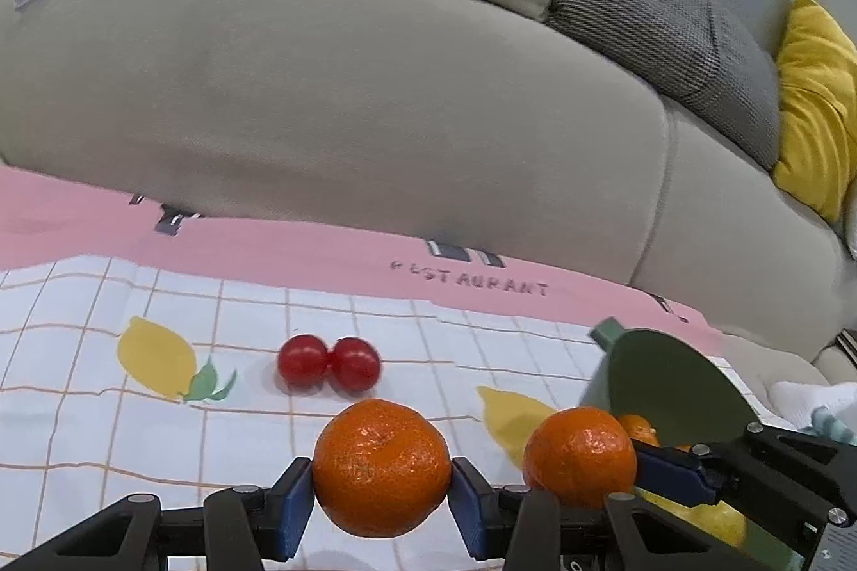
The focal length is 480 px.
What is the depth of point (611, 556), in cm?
7.9
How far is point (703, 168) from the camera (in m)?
0.535
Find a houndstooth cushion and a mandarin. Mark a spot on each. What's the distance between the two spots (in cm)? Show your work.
Houndstooth cushion: at (624, 2), depth: about 42.9 cm
Mandarin: at (382, 464), depth: about 13.1 cm
Difference across the image: about 57.1 cm
Depth difference = 42.9 - 13.1 = 29.8 cm
Straight-line distance = sqrt(difference across the image^2 + depth difference^2) = sqrt(57.1^2 + 29.8^2) = 64.4 cm
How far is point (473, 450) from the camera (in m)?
0.289
